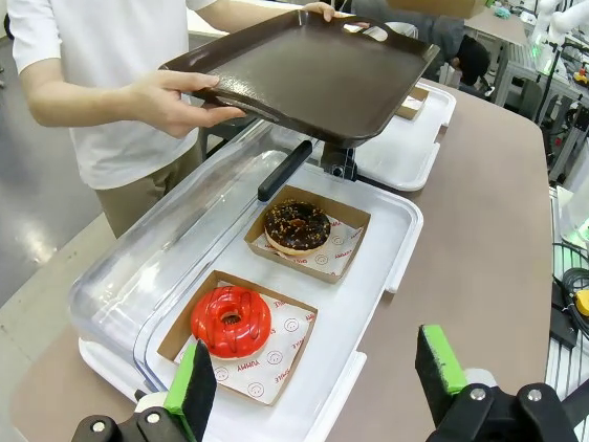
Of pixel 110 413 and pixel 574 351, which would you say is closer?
pixel 110 413

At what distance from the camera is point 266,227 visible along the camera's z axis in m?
0.520

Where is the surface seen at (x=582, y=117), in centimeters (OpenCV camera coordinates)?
(172.1, -62.6, 175.3)

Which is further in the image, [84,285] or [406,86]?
[406,86]

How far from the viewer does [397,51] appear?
0.597 meters

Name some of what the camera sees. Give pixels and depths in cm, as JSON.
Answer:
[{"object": "chocolate donut", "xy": [299, 224], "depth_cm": 52.6}, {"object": "red donut", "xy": [232, 321], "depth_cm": 42.0}, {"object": "dark serving tray", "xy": [311, 73], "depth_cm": 51.1}]

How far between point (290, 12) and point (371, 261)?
463mm

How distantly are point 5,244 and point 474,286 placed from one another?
77.99 inches

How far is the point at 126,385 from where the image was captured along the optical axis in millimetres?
362

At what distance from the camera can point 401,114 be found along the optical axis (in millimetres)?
805

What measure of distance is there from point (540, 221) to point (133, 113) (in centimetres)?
69.7

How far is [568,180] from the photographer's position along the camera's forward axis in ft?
6.339

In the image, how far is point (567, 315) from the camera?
625 mm

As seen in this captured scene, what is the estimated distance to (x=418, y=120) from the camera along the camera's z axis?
0.804m

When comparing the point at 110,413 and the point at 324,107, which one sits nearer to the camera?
the point at 110,413

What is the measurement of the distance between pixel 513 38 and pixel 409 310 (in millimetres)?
2023

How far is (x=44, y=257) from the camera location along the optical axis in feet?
4.907

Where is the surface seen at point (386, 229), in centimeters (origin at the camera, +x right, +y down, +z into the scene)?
(13.8, 1.3, 56.4)
